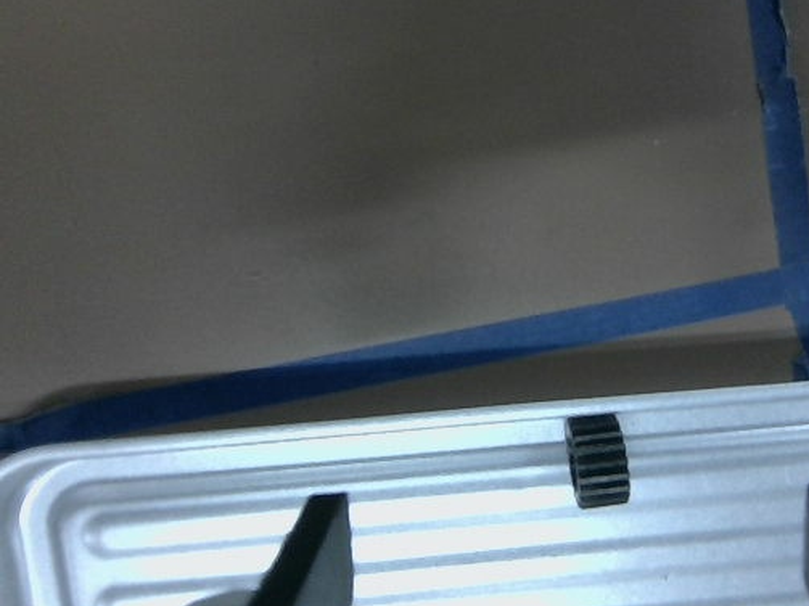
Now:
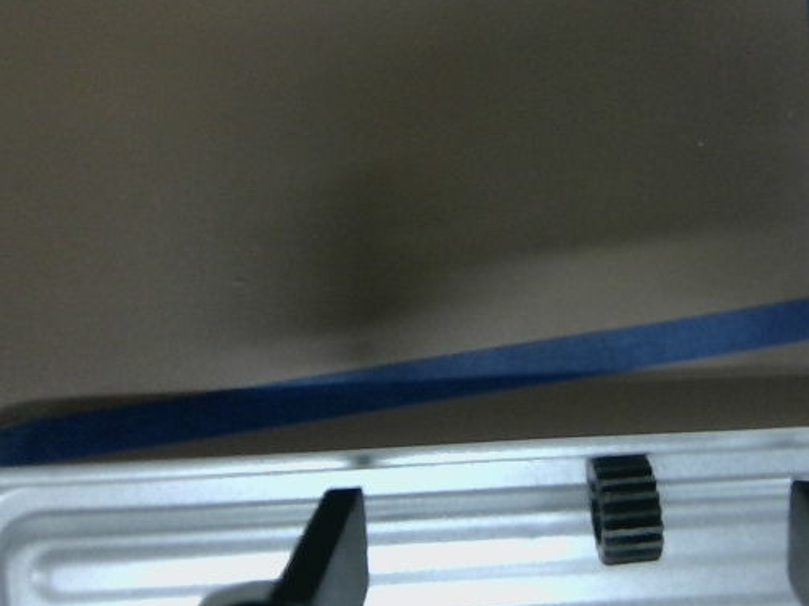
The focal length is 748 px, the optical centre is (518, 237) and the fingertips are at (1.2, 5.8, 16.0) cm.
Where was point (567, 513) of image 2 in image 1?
[549, 466]
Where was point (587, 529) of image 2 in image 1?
[567, 479]
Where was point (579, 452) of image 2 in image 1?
[557, 413]
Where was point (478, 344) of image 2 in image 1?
[467, 323]
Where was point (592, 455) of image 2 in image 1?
[568, 416]
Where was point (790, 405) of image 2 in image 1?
[741, 367]
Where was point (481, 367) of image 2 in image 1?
[470, 342]
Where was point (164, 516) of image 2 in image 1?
[197, 481]
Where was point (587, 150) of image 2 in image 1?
[556, 149]
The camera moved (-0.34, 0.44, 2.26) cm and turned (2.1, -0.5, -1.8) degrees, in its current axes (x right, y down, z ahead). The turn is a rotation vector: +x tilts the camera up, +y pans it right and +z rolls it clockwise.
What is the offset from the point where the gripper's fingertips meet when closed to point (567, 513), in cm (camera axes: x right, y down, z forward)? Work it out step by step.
Match in image 1: (549, 466)
Lens distortion: small
With the camera's turn undone = (549, 466) rotated by (-2.1, 0.5, 1.8) degrees = (548, 497)
Shift in x = 548 - 567 = -19 px
Pixels from centre = 548 - 518 = 30 px
Depth = (focal length * move right - pixels from centre * move ahead) / shift = (748 * (-0.34) - 30 * 2.26) / (-19) = (-254.32 - 67.8) / (-19) = -322.12 / (-19) = 17.0 cm
Right of the camera = (x - centre x) * depth / focal length = (567 - 518) * 17.0 / 748 = 1.1 cm
Down from the camera = (y - centre y) * depth / focal length = (513 - 237) * 17.0 / 748 = 6.3 cm
Offset = (right, down, depth) - fingertips = (1.1, 6.3, 17.0) - (1.2, 5.8, 16.0) = (-0.1, 0.5, 1.0) cm
Between the fingers? maybe
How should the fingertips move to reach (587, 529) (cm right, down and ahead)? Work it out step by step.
Match in image 1: (567, 479)
Lens distortion: small
With the camera's turn undone = (567, 479) rotated by (-2.1, 0.5, 1.8) degrees = (566, 511)
Shift in x = 566 - 587 = -21 px
Pixels from centre = 566 - 518 = 48 px
Depth = (focal length * move right - pixels from centre * move ahead) / shift = (748 * (-0.34) - 48 * 2.26) / (-21) = (-254.32 - 108.48) / (-21) = -362.8 / (-21) = 17.3 cm
Right of the camera = (x - centre x) * depth / focal length = (587 - 518) * 17.3 / 748 = 1.6 cm
Down from the camera = (y - centre y) * depth / focal length = (529 - 237) * 17.3 / 748 = 6.8 cm
Offset = (right, down, depth) - fingertips = (1.6, 6.8, 17.3) - (1.2, 5.8, 16.0) = (0.4, 1.0, 1.3) cm
Between the fingers? maybe
